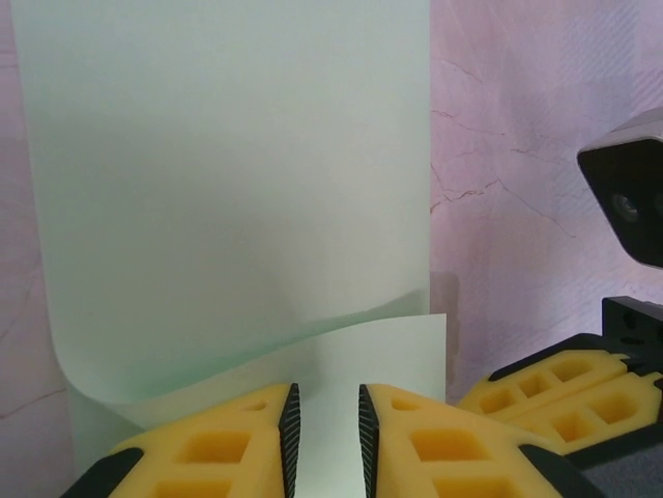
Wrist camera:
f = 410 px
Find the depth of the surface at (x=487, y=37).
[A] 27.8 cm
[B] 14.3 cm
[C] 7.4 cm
B
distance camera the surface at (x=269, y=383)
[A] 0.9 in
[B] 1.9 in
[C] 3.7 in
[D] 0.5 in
C
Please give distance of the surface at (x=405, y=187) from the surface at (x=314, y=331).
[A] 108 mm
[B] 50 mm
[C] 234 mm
B
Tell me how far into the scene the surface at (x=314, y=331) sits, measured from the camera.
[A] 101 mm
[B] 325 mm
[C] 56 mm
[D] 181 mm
A
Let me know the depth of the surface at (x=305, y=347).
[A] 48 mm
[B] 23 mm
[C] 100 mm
C
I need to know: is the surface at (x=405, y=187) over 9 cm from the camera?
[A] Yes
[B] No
A
